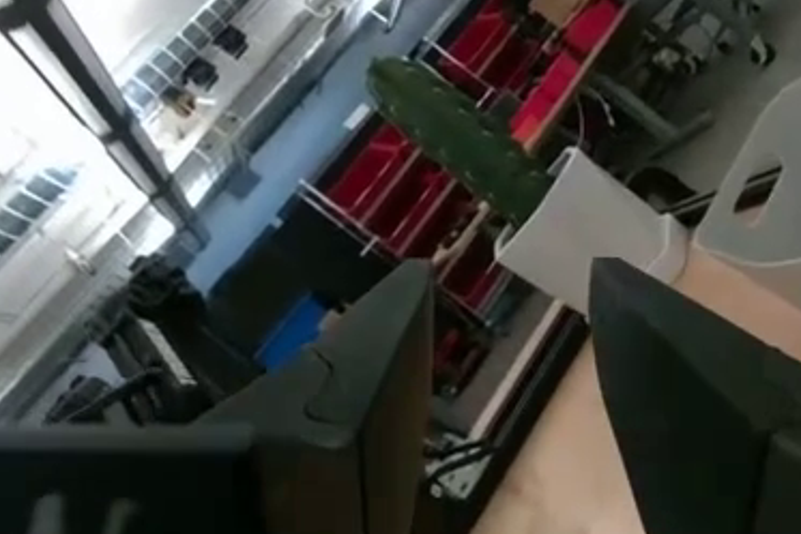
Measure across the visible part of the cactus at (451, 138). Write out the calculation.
Actual span ≈ 6.2 cm
Opposite edges: (435, 159), (477, 108)
Apparent span = √((477 - 435)² + (159 - 108)²) = 66 px
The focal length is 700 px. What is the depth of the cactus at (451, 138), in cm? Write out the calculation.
Distance = focal length · actual span / apparent span = 700 · 6.2 / 66 = 65.8 cm
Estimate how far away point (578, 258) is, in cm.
61.0
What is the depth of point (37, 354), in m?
4.03
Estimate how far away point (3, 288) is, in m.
3.65
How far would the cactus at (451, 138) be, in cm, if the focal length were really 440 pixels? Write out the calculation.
Distance = focal length · actual span / apparent span = 440 · 6.2 / 66 = 41.3 cm
